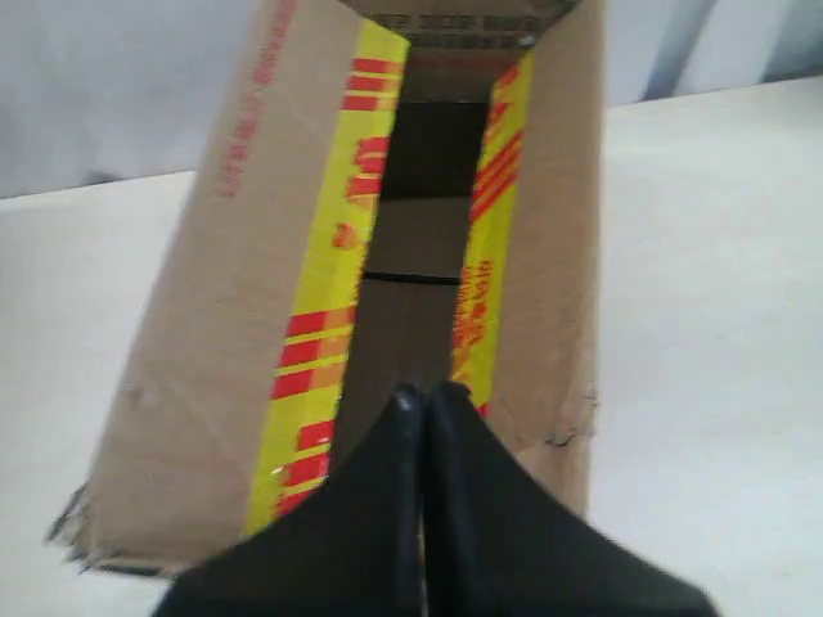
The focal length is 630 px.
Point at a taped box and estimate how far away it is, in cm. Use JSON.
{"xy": [387, 228], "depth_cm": 52.9}
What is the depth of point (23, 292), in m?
0.53
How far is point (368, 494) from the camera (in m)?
0.08
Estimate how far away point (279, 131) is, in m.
0.32
